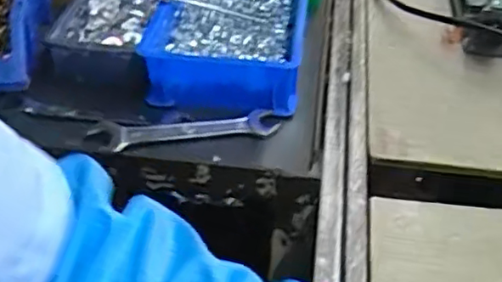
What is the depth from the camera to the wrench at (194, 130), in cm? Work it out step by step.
Edges: (84, 138), (282, 125)
Physical size parallel to the image plane ≈ 17.8 cm
Size in the image = √((282 − 84)² + (138 − 125)²) = 198 px
Focal length ≈ 590 px
Distance from the camera = focal length × physical size ÷ size in the image = 590 × 17.8 ÷ 198 = 53.0 cm
